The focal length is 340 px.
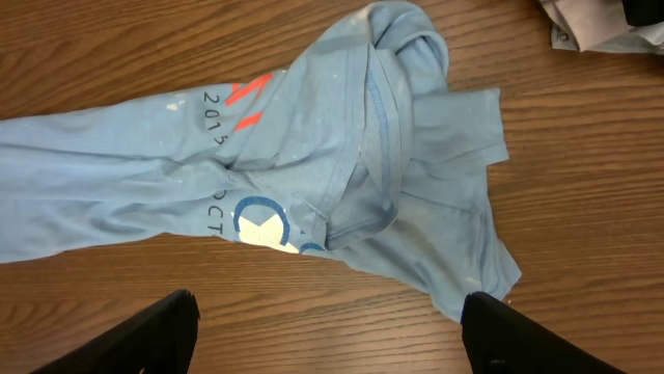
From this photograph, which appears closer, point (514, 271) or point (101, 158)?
point (514, 271)

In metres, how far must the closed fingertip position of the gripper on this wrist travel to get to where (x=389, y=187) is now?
0.20

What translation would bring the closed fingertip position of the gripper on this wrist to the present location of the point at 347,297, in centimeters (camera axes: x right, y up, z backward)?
(1.8, -7.5, -23.5)

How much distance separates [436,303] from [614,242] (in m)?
0.16

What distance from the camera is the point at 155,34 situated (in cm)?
32.6

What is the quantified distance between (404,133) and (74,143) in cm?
32.9

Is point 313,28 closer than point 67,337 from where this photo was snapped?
Yes

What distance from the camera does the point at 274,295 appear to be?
343 millimetres

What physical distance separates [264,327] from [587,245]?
0.31m

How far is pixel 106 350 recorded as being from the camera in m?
0.06

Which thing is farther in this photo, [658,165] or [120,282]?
[120,282]

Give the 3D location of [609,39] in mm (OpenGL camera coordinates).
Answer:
(195, 101, -231)

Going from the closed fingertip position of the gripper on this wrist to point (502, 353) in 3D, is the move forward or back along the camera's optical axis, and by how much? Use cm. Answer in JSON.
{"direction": "back", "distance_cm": 1.9}

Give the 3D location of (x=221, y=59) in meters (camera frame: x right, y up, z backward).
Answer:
(-0.102, 0.119, -0.318)

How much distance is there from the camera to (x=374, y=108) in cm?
26.0

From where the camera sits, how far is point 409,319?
0.32 m

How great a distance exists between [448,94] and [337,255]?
16.9 centimetres

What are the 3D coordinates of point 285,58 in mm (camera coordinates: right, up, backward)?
(-39, 116, -307)

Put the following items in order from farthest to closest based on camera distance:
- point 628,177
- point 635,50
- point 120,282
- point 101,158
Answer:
point 120,282
point 101,158
point 628,177
point 635,50

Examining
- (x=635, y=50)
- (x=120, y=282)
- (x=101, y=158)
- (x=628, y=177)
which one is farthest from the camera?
(x=120, y=282)

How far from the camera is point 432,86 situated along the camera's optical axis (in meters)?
0.27

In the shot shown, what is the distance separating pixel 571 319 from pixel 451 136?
19.7 centimetres

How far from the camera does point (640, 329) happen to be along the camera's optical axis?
28.7 centimetres

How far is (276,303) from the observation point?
0.34 metres

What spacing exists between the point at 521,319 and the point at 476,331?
0.054ft

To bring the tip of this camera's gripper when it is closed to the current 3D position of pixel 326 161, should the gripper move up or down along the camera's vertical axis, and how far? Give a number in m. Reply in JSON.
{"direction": "up", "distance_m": 0.055}

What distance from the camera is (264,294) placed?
1.132 feet
